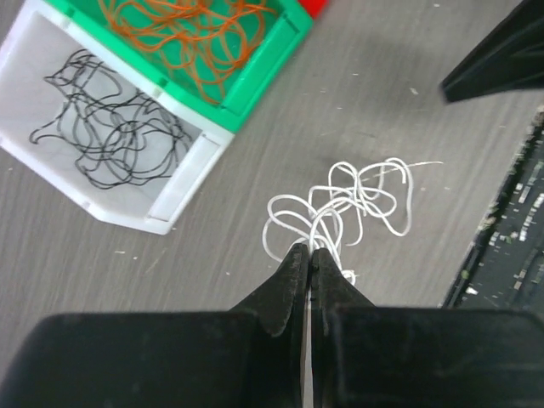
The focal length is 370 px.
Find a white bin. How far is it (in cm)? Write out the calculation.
Location: (17, 102)
Edges: (50, 183), (131, 68)
Size in pixels = sqrt((131 - 50)^2 + (183 - 68)^2) = 141 px
Actual size ≈ 11.9 cm
Depth = focal length * actual size / size in pixels = 370 * 11.9 / 141 = 31.2 cm
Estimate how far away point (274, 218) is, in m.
0.376
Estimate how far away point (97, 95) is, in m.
0.347
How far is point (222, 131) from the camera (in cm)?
32.7
